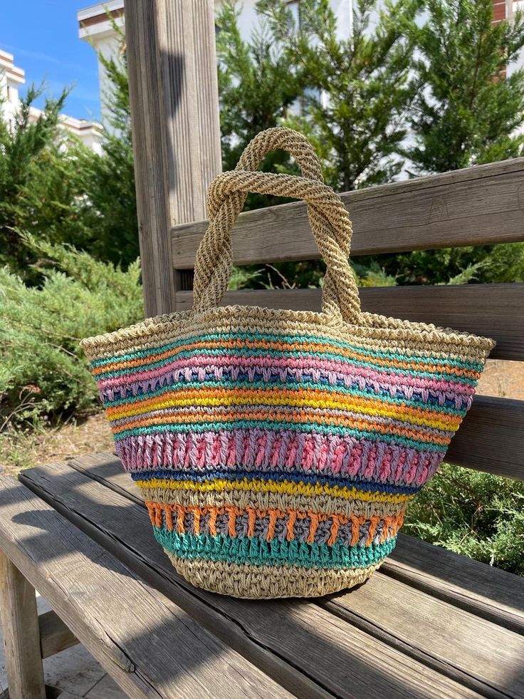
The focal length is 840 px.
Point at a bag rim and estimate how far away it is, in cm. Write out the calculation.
Location: (313, 319)
Edges: (82, 339), (495, 342)
Span in the image = √((495 − 82)² + (342 − 339)²) = 413 px
True span ≈ 39.3 cm
Distance = focal length × true span ÷ span in the image = 840 × 39.3 ÷ 413 = 79.9 cm
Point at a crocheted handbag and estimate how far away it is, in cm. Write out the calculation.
Location: (281, 410)
Edges: (278, 595), (288, 132)
Span in the image = √((288 − 278)² + (595 − 132)²) = 463 px
True span ≈ 42.6 cm
Distance = focal length × true span ÷ span in the image = 840 × 42.6 ÷ 463 = 77.3 cm
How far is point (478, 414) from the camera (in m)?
0.865
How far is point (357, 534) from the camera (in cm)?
76.7
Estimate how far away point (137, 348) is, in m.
0.837
